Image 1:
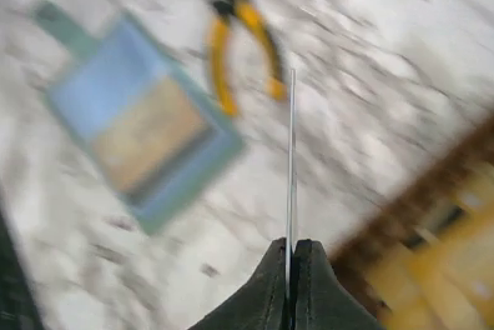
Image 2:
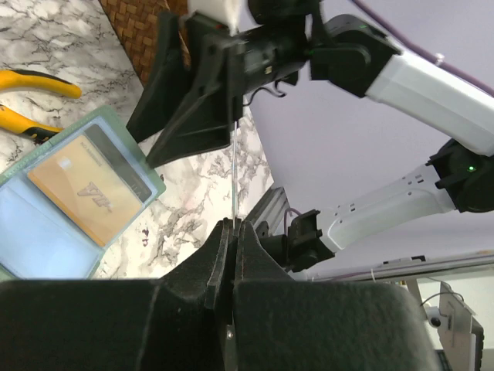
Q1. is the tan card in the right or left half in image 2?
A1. Left.

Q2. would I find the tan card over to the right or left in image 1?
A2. Left.

